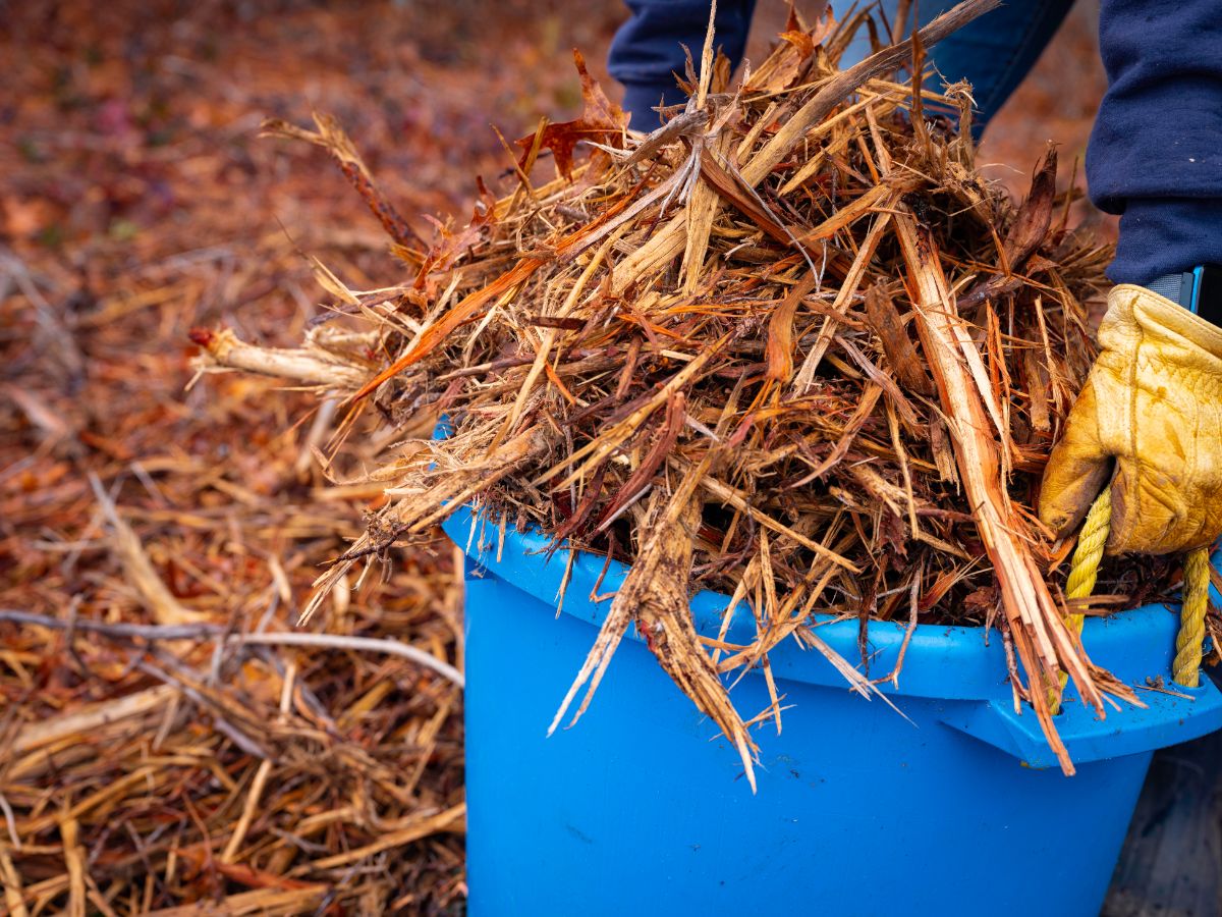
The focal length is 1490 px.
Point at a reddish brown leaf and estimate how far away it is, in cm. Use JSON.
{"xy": [581, 127], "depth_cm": 94.9}
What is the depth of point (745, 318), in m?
0.83
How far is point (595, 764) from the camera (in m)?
0.86
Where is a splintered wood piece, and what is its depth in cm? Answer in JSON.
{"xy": [988, 488], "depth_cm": 80.9}
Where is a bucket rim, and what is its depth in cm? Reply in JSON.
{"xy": [882, 638], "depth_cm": 77.2}
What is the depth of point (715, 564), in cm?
79.4
